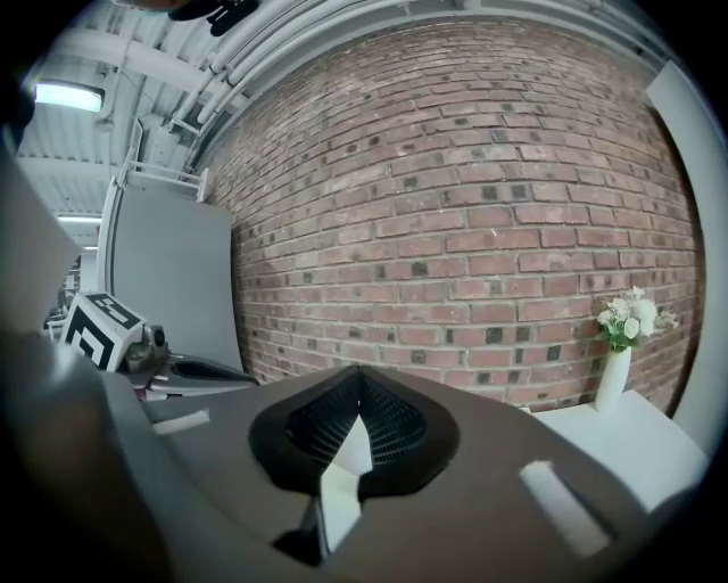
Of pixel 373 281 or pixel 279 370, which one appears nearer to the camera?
pixel 373 281

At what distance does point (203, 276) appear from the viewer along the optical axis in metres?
0.564

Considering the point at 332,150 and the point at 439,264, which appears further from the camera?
the point at 332,150

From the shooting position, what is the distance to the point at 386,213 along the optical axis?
1.500 feet

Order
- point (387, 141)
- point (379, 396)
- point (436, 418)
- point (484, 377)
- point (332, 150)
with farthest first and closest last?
point (332, 150)
point (387, 141)
point (484, 377)
point (379, 396)
point (436, 418)

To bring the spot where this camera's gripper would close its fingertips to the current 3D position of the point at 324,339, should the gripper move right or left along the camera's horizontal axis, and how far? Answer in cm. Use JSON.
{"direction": "left", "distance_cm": 12.3}

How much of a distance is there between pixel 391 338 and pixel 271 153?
3.208 ft

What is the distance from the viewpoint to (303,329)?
23.79 inches

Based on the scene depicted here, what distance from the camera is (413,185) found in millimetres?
421

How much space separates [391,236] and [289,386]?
0.441 metres

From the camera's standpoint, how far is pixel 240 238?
0.764 meters

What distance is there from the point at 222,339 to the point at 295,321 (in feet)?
1.273

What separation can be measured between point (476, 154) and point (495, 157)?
53 mm

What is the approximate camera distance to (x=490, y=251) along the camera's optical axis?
35.6 cm

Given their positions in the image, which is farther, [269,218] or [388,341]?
[269,218]

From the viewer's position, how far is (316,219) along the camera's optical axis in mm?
554

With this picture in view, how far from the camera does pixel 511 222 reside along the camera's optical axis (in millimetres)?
329

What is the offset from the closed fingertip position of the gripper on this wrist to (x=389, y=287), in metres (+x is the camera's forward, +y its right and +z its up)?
(0.359, 0.081, 0.048)

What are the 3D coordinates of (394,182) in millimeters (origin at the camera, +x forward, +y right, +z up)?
(442, 90, 292)

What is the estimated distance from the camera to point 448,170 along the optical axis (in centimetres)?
37.9

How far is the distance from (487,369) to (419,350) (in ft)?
0.634

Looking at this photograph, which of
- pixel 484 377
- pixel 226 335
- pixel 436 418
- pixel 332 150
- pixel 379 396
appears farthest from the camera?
pixel 226 335

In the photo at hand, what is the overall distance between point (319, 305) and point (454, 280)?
16.50 inches

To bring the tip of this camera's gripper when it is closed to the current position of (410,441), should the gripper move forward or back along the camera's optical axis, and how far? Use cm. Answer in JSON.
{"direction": "back", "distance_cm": 5.2}

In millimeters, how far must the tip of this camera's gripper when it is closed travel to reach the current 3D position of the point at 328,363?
524

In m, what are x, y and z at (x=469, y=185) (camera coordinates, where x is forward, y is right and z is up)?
(0.363, 0.274, 0.258)

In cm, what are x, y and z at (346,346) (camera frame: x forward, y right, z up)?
(53.3, -5.2, -19.7)
